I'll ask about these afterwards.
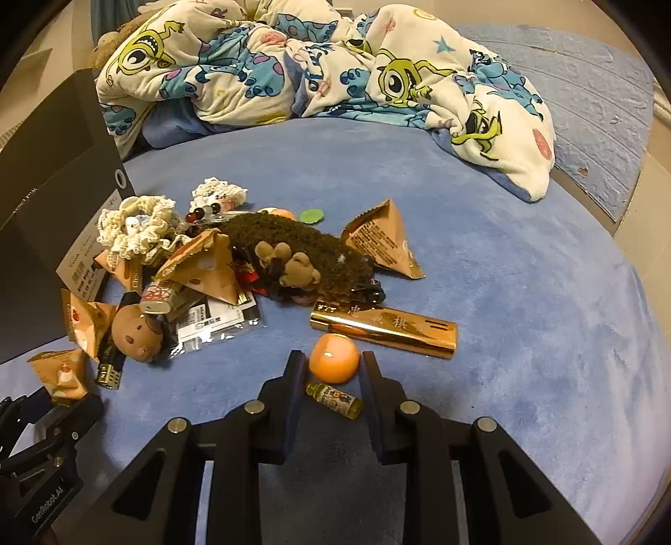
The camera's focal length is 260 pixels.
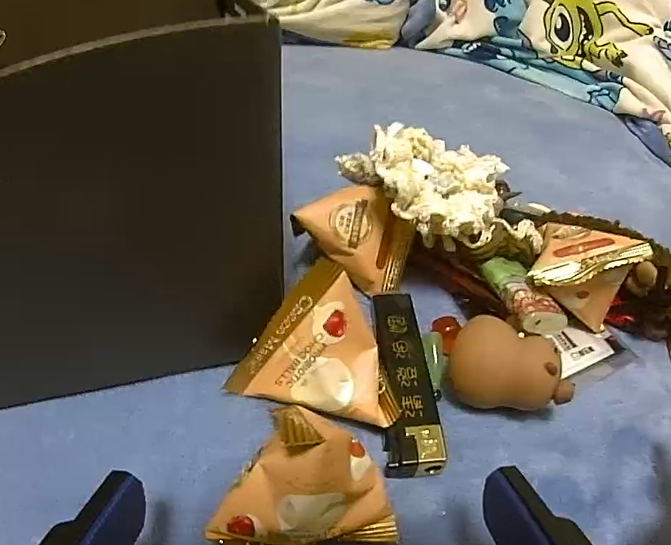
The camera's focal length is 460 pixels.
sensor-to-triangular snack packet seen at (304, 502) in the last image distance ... 10.3 cm
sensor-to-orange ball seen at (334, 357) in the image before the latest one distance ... 11.4 cm
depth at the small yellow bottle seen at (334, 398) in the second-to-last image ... 10.9 cm
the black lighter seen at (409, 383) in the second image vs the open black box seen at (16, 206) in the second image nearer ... The open black box
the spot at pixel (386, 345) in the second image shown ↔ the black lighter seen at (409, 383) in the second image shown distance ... 1.8 cm
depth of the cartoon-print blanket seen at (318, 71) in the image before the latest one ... 44.2 cm
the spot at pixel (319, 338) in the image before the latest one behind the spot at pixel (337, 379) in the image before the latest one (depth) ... 2.2 cm
